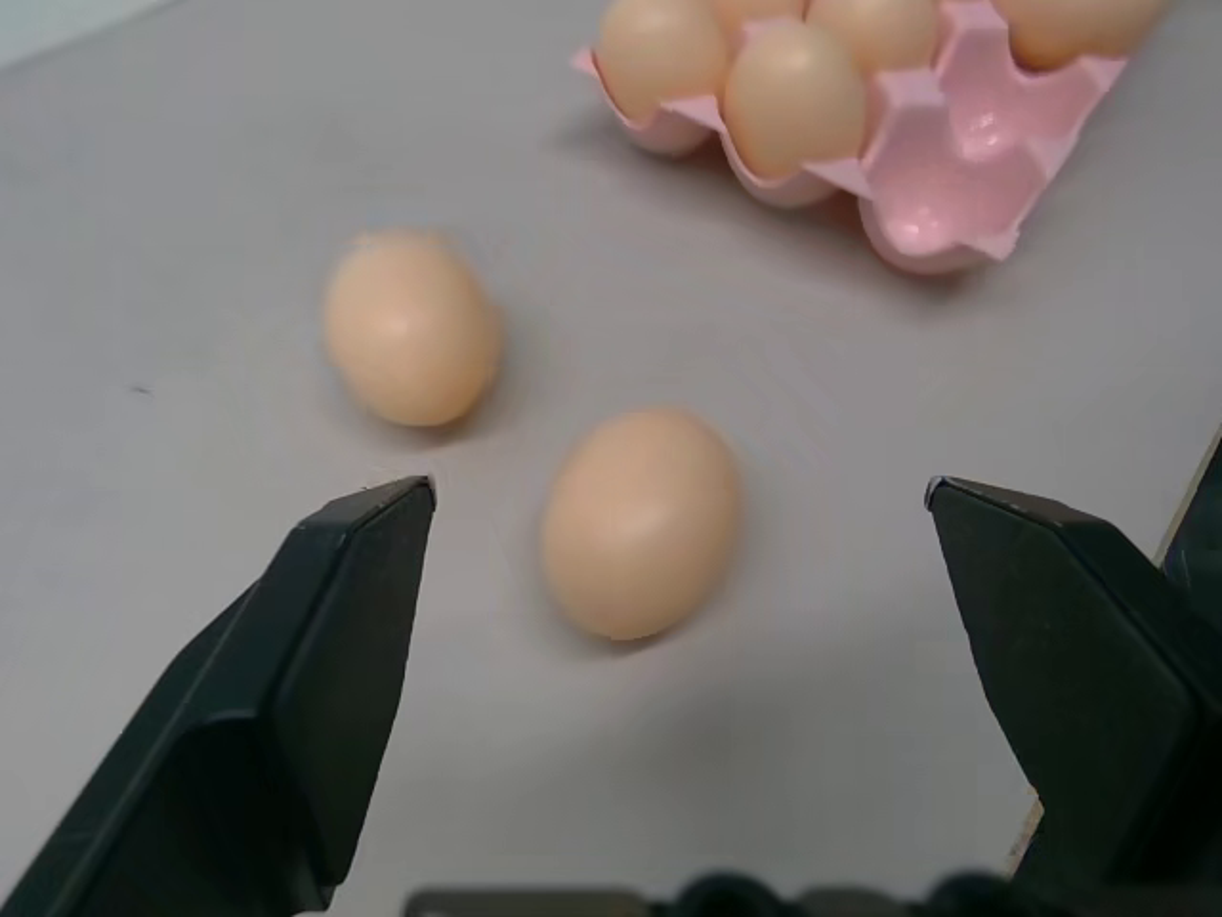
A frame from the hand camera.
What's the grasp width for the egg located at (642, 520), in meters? 0.038 meters wide.
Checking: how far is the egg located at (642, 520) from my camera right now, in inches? Approximately 5.3 inches.
